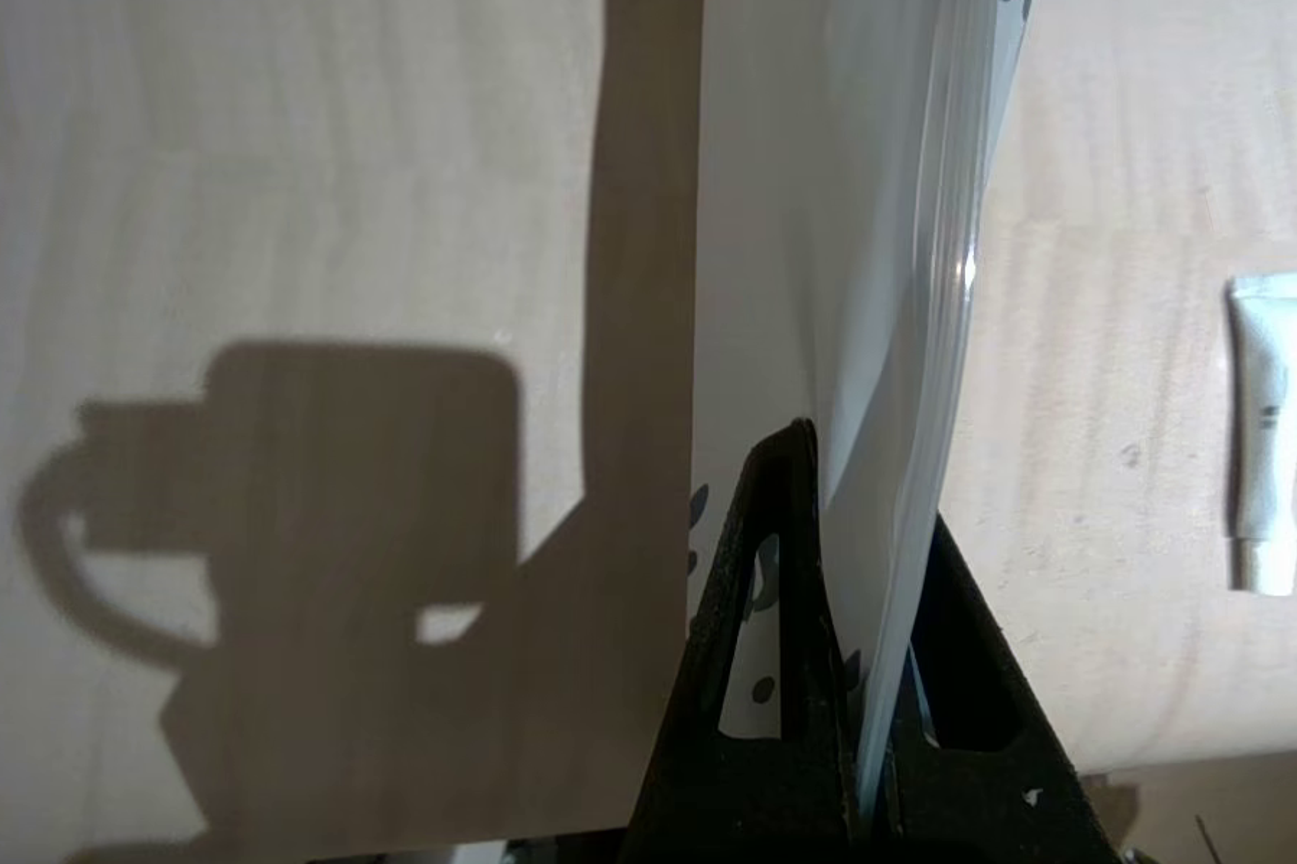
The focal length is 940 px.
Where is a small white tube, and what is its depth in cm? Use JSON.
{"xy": [1271, 433], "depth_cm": 21.2}
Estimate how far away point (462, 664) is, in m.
0.168
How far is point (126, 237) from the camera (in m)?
0.149
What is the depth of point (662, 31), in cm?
17.3
